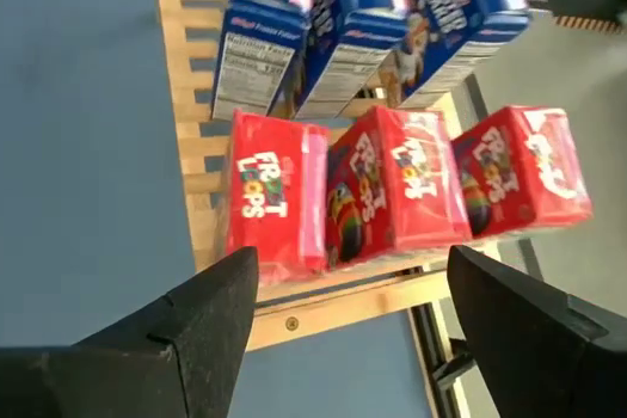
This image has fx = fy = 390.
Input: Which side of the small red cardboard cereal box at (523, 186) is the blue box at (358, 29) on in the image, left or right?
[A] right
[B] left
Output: [B]
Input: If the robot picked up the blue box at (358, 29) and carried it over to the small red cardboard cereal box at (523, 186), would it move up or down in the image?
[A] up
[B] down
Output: [B]
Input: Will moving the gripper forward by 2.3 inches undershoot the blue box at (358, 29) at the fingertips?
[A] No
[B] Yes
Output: [B]
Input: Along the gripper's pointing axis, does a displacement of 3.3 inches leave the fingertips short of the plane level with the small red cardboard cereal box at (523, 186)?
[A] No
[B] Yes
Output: [B]
